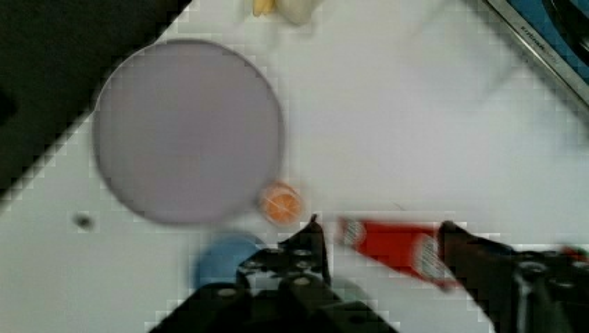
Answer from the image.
- Compared with the spot at pixel (313, 275), is the spot at pixel (149, 74) closer to the camera?
- No
- I'd like the distance from the camera to the spot at pixel (479, 296). (in meters)
- 0.145 metres
- Check: the spot at pixel (517, 304) nearer than 0.18 metres to camera?
- Yes
- From where the camera is, is the spot at pixel (504, 279) the more distant one compared to the spot at pixel (349, 224)?
- No
- What's the depth to the spot at pixel (254, 244)? (in meters)
- 0.608 metres
